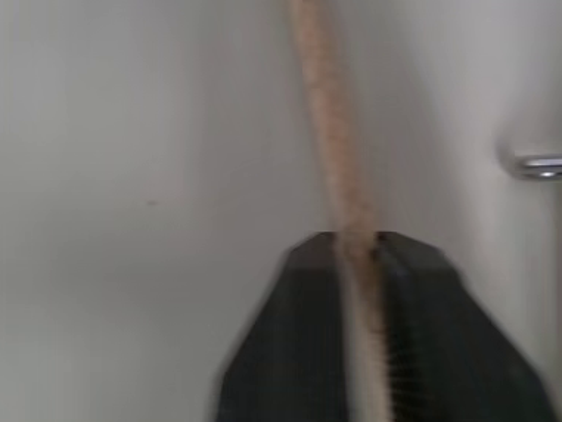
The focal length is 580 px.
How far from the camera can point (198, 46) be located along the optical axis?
0.105 m

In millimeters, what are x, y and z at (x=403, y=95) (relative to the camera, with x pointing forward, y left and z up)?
(111, -24, 22)

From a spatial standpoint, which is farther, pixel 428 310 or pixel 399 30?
pixel 399 30

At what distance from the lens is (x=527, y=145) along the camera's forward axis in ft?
0.380

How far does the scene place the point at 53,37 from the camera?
0.336 ft

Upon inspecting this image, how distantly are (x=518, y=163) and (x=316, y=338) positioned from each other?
6.8 centimetres

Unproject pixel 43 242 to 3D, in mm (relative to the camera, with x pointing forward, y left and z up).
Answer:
(100, 40, -5)

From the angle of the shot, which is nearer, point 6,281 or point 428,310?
point 428,310

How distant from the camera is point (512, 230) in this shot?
0.114 m

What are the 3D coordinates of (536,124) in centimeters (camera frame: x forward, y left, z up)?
(11.6, -5.2, 1.8)

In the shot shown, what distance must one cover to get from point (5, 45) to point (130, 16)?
0.022 m

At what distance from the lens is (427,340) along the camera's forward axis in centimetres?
6.8

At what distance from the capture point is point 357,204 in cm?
9.9

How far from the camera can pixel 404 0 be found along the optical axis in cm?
11.3

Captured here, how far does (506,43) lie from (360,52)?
0.105ft

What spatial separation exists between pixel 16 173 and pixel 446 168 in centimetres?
7.8

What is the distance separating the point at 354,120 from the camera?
10.8 centimetres

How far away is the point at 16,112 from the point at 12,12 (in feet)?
0.059

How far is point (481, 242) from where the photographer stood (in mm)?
113

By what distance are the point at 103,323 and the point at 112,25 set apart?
5.2 cm
